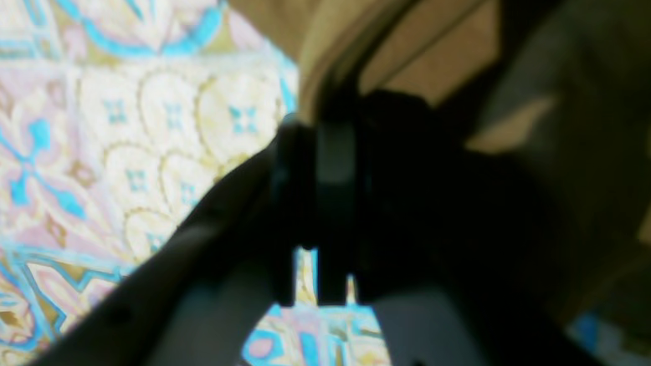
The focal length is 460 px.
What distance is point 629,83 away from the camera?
0.096 meters

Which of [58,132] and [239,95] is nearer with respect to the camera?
[239,95]

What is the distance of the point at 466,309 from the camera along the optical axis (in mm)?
62

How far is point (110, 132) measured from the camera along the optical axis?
0.574ft

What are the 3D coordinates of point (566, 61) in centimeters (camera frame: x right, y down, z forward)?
(5.3, -2.7, 9.9)

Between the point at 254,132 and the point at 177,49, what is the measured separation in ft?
0.118

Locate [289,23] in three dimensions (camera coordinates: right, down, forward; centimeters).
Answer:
(-1.0, -4.4, 12.3)

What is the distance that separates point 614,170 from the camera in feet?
0.341

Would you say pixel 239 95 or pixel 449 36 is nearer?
pixel 449 36

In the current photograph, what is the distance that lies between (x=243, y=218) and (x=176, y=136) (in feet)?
0.304

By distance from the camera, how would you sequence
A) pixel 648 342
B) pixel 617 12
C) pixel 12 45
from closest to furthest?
pixel 617 12 < pixel 648 342 < pixel 12 45

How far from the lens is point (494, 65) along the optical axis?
105 millimetres

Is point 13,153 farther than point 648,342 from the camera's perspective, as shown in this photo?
Yes

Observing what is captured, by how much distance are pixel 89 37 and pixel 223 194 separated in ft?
0.356

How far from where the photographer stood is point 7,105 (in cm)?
19.3

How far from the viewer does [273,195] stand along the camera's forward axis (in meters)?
0.087

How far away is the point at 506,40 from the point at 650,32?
28mm

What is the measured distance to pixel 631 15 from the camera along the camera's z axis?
9.2 cm

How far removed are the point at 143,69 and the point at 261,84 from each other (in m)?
0.046

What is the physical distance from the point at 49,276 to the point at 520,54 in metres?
0.249

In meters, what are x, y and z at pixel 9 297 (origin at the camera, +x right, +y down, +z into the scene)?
(-0.187, 0.068, 0.270)

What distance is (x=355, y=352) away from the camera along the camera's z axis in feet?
0.580

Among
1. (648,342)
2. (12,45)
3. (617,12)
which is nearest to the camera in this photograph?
(617,12)
